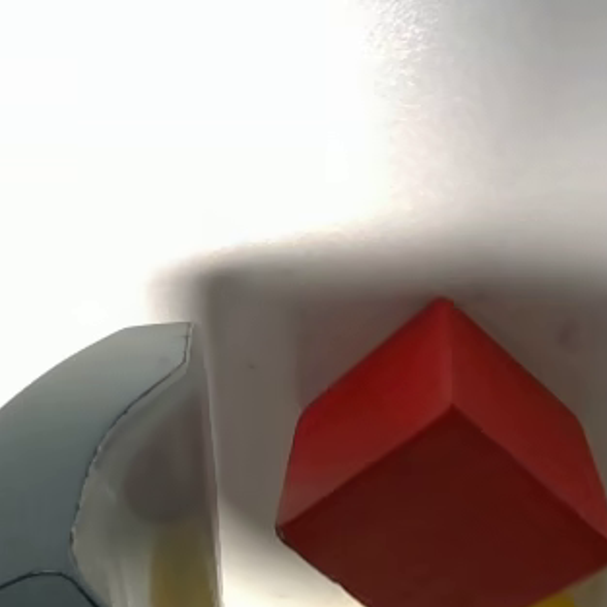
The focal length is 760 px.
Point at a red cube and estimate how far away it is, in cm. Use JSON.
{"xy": [445, 495], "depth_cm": 11.7}
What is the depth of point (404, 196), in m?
0.13
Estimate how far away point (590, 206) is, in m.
0.13
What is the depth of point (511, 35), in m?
0.12
